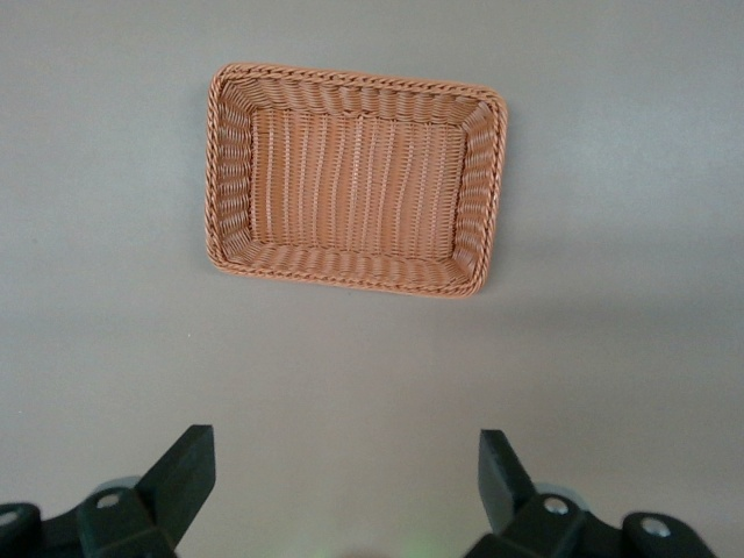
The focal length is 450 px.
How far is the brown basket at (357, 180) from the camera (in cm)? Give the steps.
True size ≈ 34.4 cm
Opposite edges: (207, 166), (497, 194)
Size in the image = √((497 − 207)² + (194 − 166)²) = 291 px
Depth = focal length × true size ÷ size in the image = 450 × 34.4 ÷ 291 = 53.2 cm
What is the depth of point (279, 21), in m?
0.555
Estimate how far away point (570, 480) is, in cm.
65.4
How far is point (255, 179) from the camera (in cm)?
58.9
